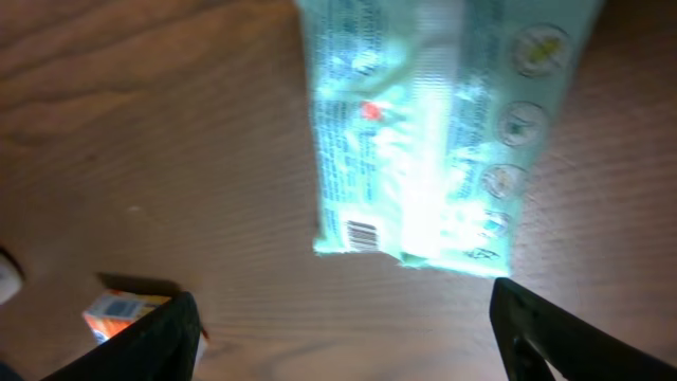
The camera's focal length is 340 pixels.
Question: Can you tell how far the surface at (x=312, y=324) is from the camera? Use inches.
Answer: 8.5 in

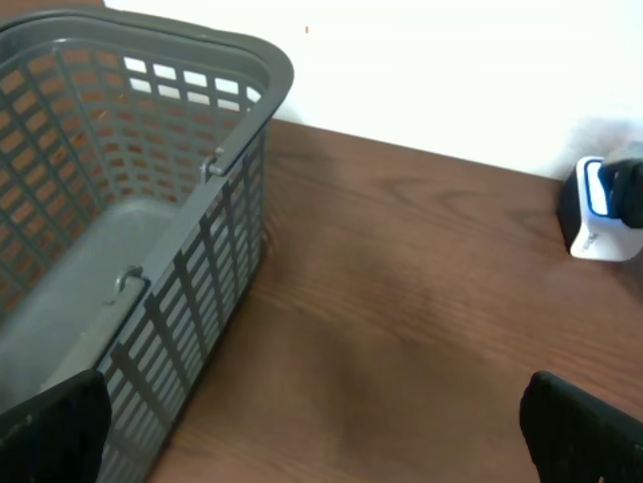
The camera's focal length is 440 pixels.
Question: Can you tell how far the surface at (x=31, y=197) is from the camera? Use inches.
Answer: 18.4 in

